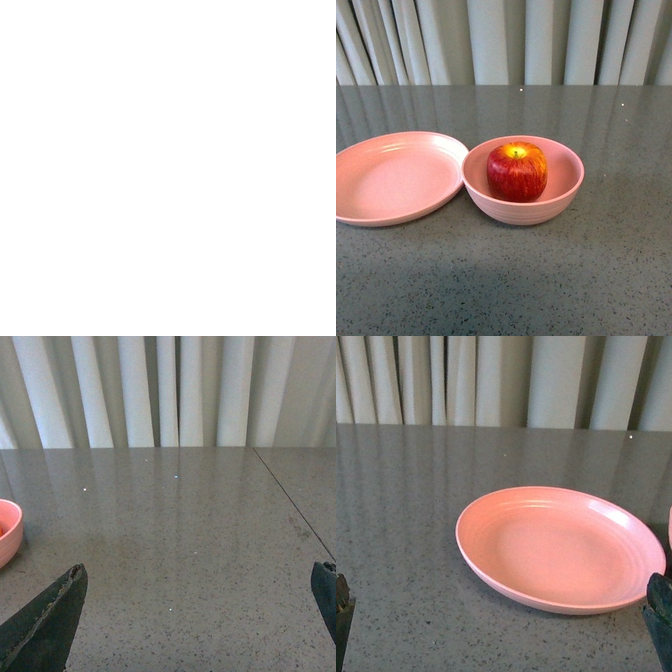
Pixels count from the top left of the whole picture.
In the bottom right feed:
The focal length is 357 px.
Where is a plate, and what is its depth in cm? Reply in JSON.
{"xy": [559, 548], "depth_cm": 36.8}
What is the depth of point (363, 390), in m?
0.70
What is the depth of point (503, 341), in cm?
65.3
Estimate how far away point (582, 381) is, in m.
0.70
